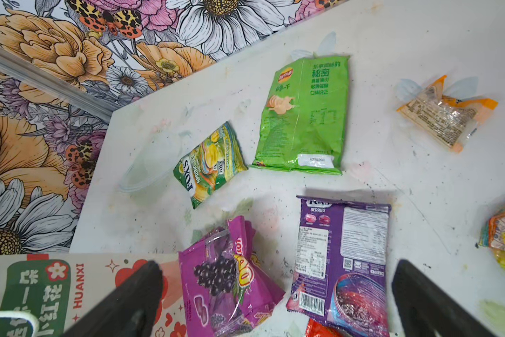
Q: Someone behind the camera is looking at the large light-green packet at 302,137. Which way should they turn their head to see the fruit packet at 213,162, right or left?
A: Left
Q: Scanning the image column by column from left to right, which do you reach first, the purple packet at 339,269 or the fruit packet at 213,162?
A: The fruit packet
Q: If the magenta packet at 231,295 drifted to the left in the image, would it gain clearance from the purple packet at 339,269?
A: Yes
